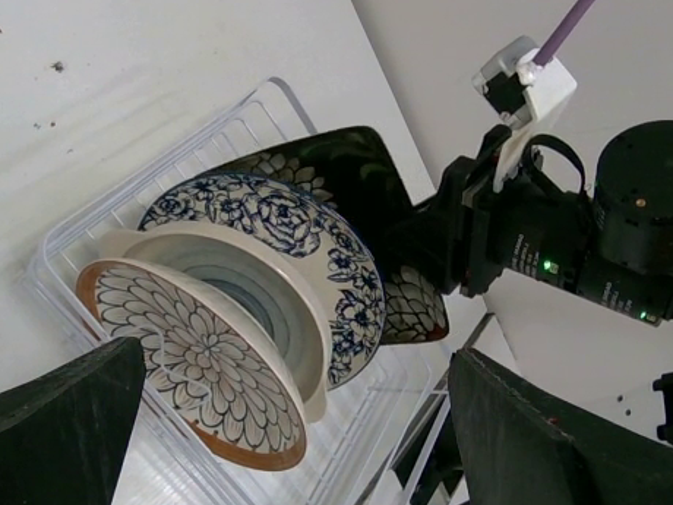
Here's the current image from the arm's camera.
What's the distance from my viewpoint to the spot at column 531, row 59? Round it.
33cm.

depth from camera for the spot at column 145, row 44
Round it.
59cm.

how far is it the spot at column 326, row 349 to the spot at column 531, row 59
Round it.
23cm.

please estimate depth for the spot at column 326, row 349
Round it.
42cm.

